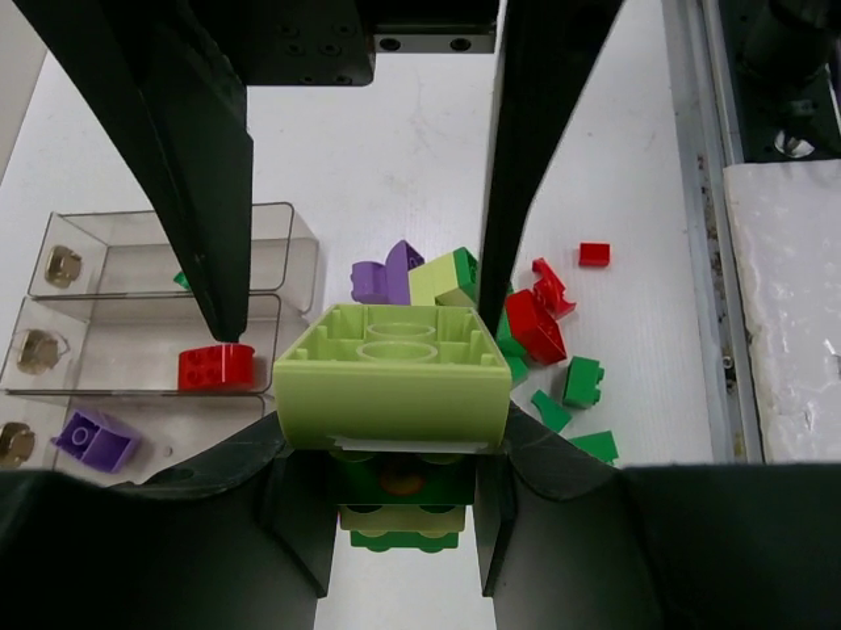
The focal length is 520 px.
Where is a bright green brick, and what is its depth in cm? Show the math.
Location: (582, 393)
Endpoints: (579, 407), (588, 358)
Apparent size = sqrt((588 - 579)**2 + (407 - 358)**2) = 50 px
Real size ~ 3.5 cm
Depth = focal length * real size / apparent size = 520 * 3.5 / 50 = 36.4 cm
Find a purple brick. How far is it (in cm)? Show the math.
Location: (95, 439)
Endpoints: (68, 422), (128, 458)
Apparent size = sqrt((128 - 68)**2 + (458 - 422)**2) = 70 px
Real size ~ 5.4 cm
Depth = focal length * real size / apparent size = 520 * 5.4 / 70 = 40.1 cm
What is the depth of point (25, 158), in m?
0.565
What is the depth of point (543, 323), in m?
0.359
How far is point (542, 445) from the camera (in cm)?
8.7
